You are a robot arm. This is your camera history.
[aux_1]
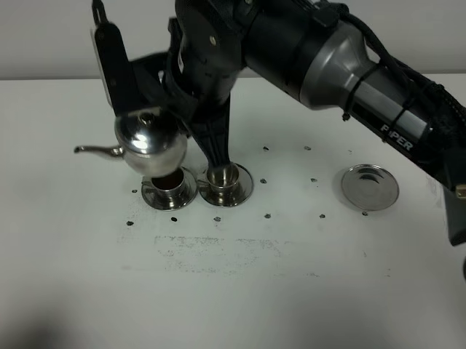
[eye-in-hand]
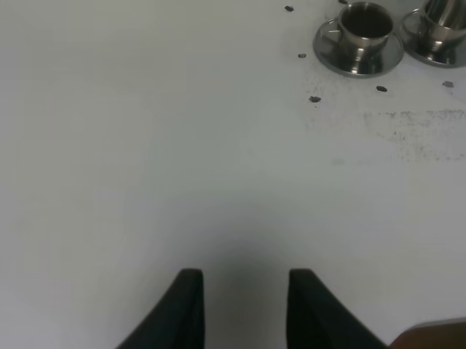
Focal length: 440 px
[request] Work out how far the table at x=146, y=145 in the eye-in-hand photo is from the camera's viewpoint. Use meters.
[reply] approximately 0.409 m
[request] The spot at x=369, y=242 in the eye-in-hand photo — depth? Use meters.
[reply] approximately 0.361 m
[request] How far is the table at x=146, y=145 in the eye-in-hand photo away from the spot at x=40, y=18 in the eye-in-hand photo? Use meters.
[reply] approximately 0.228 m
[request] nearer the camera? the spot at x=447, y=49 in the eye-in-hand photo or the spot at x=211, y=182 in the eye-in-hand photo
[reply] the spot at x=211, y=182 in the eye-in-hand photo
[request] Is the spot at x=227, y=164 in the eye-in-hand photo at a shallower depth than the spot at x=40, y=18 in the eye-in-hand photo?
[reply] yes
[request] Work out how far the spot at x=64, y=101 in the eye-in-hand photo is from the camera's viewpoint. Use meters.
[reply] approximately 0.435 m
